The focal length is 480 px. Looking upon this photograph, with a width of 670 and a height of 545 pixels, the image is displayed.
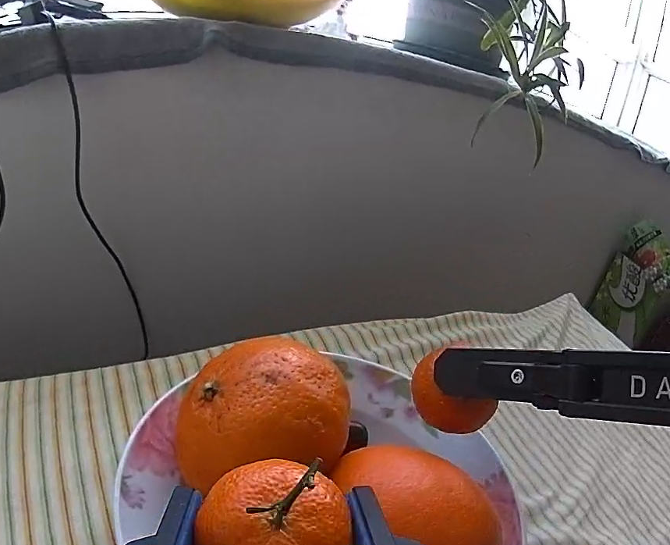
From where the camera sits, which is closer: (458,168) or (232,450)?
(232,450)

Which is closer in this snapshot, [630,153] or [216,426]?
[216,426]

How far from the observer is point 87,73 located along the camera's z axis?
0.964 feet

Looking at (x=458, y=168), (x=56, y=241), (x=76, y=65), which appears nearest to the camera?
(x=76, y=65)

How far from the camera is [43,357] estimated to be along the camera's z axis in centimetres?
37.9

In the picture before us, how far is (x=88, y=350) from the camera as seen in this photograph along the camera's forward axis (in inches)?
15.86

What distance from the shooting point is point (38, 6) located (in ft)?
0.938

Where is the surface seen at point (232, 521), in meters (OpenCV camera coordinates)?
(-0.021, 0.051, 0.087)

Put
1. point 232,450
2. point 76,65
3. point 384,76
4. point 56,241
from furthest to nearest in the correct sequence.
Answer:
point 384,76
point 56,241
point 76,65
point 232,450

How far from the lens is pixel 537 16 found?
0.384 m

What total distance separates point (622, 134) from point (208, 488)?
0.734 metres

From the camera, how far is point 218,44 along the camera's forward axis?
0.329 metres

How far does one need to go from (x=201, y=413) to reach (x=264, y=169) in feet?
0.918

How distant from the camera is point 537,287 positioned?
696mm

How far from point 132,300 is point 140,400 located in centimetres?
18.9

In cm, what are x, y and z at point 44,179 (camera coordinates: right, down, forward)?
(-21.3, -8.0, 31.1)

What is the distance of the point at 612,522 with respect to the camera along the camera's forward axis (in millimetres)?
227

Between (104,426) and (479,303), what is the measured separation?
0.536 meters

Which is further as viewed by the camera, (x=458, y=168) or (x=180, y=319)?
(x=458, y=168)

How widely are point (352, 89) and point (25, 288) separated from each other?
1.068 feet

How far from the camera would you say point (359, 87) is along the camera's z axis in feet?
1.330

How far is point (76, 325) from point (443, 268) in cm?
41.0

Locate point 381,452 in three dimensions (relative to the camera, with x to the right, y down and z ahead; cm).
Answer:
(1.8, 6.4, 16.5)
